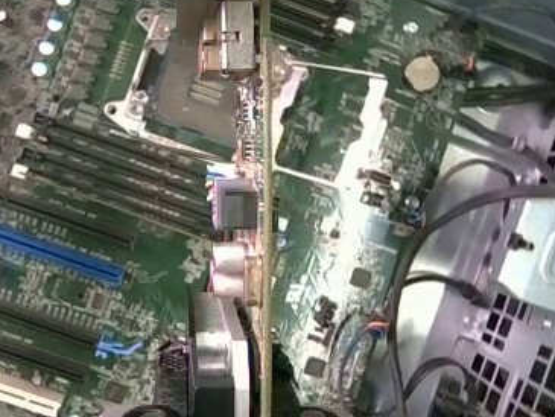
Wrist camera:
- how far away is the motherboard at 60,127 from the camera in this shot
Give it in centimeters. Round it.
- 32 cm
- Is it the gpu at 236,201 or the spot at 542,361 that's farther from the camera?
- The spot at 542,361
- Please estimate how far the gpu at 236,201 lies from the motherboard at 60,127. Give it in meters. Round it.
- 0.22 m
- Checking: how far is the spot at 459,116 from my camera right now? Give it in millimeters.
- 372 mm
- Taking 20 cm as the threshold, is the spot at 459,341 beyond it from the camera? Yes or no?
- Yes
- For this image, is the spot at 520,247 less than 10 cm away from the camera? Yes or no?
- No
